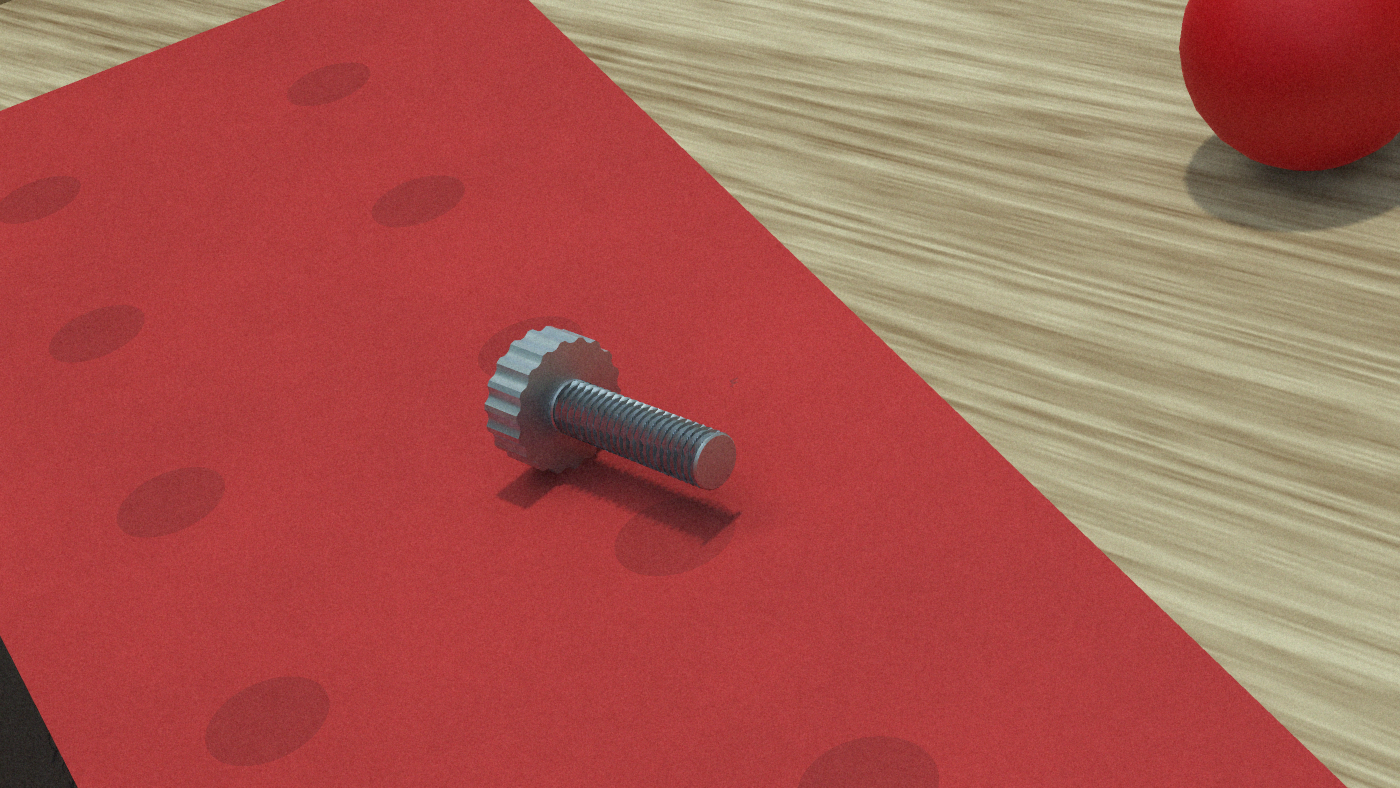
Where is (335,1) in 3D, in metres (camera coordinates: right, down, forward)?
(-0.073, -0.079, 0.493)

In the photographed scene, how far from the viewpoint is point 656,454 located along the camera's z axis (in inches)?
12.60

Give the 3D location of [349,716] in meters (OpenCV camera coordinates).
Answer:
(-0.044, 0.040, 0.308)

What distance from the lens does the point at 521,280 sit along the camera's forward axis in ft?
1.266

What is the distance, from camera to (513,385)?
1.085 feet

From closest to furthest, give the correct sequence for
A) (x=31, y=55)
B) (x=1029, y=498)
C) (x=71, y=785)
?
(x=71, y=785), (x=1029, y=498), (x=31, y=55)

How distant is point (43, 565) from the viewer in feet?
1.152

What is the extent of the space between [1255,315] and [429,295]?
130 mm

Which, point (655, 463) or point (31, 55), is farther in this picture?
point (31, 55)

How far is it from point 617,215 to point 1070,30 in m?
0.084

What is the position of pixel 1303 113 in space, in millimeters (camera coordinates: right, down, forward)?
(84, -39, 341)

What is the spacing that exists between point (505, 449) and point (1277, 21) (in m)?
0.121

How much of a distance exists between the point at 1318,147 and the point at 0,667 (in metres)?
0.206

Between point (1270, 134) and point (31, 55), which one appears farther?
point (31, 55)

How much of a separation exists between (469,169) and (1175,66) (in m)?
0.119

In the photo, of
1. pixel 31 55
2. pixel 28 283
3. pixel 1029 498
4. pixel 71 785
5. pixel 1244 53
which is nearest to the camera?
pixel 71 785

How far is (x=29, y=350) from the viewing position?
0.404 metres

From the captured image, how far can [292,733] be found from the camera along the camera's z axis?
30.8cm

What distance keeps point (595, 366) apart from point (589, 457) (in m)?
0.013

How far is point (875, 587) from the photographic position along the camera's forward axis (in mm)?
305

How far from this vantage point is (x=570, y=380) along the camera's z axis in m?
0.334

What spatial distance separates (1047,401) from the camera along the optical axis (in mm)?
330

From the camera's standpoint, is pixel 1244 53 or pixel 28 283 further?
pixel 28 283
